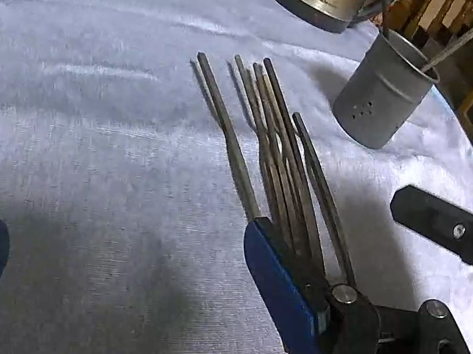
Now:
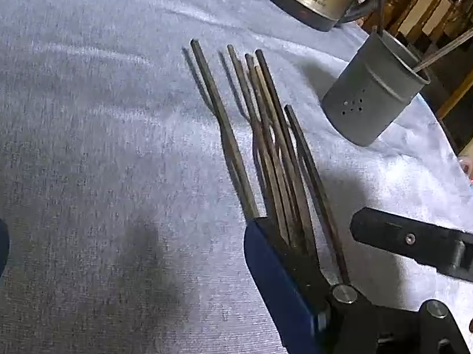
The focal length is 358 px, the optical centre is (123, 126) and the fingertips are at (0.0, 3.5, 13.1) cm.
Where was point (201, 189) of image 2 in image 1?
[205, 201]
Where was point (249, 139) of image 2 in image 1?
[255, 148]
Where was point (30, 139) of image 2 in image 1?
[41, 158]
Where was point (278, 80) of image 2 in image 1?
[287, 88]
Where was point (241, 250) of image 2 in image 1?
[243, 257]
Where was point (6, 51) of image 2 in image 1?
[17, 74]
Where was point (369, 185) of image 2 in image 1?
[381, 189]
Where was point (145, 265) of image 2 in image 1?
[149, 275]
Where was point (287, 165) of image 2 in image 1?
[293, 173]
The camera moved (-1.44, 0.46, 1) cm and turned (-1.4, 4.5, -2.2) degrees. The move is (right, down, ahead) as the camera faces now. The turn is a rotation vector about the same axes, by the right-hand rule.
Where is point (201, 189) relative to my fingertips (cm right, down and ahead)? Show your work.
In image 1: (205, 201)
Lens distortion: small
Corrected for the turn = (205, 201) rotated by (1.4, -4.5, 2.2) degrees = (173, 193)
Shift in x = 173 - 201 = -28 px
Pixels from centre = 173 - 123 = 50 px
Depth = (focal length * move right - pixels from centre * move ahead) / shift = (358 * (-1.44) - 50 * 1) / (-28) = (-515.52 - 50) / (-28) = -565.52 / (-28) = 20.2 cm
Right of the camera ≈ 4.5 cm
Down from the camera ≈ 3.7 cm
From the fingertips = (right, down, depth) - fingertips = (4.5, 3.7, 20.2) - (0.0, 3.5, 13.1) = (4.5, 0.2, 7.1) cm
If I closed now, would that point be between the fingertips? no
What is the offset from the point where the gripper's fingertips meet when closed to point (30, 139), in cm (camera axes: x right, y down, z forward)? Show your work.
In image 1: (41, 158)
Lens distortion: small
Corrected for the turn = (41, 158) rotated by (1.4, -4.5, 2.2) degrees = (10, 146)
Shift in x = 10 - 30 = -20 px
Pixels from centre = 10 - 123 = -113 px
Depth = (focal length * move right - pixels from centre * move ahead) / shift = (358 * (-1.44) - (-113) * 1) / (-20) = (-515.52 - (-113)) / (-20) = -402.52 / (-20) = 20.1 cm
Right of the camera = (x - centre x) * depth / focal length = (30 - 123) * 20.1 / 358 = -5.2 cm
Down from the camera = (y - centre y) * depth / focal length = (139 - 126) * 20.1 / 358 = 0.7 cm
From the fingertips = (right, down, depth) - fingertips = (-5.2, 0.7, 20.1) - (0.0, 3.5, 13.1) = (-5.2, -2.8, 7.0) cm
If I closed now, would that point be between the fingertips? no
